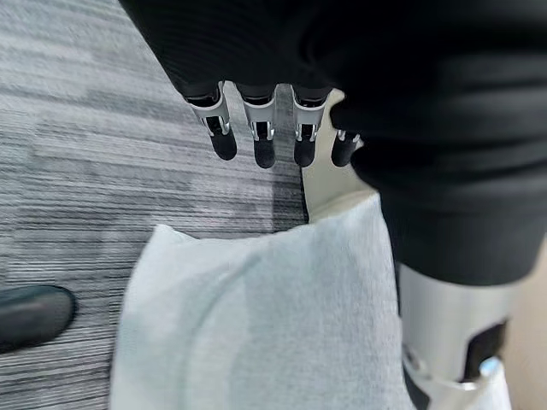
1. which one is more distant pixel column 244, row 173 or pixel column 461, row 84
pixel column 244, row 173
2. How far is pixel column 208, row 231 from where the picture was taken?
41.5 cm
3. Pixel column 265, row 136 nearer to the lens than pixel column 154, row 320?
yes
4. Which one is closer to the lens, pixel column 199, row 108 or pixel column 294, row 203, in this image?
pixel column 199, row 108
